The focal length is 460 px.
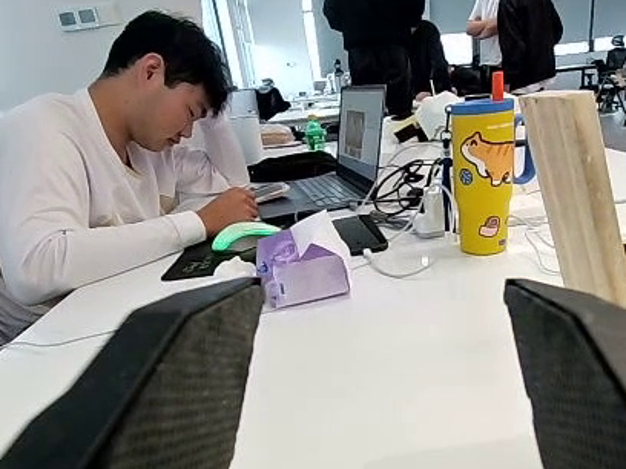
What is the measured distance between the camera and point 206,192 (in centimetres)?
122.8

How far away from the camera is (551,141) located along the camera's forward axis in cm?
20.2

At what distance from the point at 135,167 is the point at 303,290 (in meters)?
0.586

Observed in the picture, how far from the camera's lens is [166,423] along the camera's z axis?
6.5 cm

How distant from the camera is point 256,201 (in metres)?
1.069

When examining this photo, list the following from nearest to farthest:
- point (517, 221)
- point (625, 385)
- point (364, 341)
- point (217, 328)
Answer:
point (625, 385), point (217, 328), point (364, 341), point (517, 221)

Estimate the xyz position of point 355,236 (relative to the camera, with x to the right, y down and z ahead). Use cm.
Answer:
(7.0, 0.4, 75.8)

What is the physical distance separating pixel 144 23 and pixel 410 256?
2.205 ft

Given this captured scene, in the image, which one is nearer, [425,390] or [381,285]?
[425,390]

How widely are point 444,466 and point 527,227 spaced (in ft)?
1.673

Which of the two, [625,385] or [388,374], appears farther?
[388,374]

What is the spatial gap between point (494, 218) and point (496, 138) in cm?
10.9

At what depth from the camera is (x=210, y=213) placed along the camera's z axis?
93.0 centimetres

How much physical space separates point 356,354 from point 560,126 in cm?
30.7

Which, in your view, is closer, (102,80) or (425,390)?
(425,390)

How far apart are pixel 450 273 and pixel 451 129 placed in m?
0.197

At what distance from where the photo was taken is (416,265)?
0.632 metres

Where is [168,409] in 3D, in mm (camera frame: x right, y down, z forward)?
(-19, 24, 66)

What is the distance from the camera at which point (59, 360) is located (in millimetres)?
539

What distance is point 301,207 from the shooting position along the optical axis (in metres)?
0.988

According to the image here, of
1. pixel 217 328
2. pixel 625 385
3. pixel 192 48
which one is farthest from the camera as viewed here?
pixel 192 48

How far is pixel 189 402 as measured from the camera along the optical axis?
0.071m

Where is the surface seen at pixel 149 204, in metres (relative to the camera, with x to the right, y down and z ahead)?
(-0.326, -0.059, 1.004)
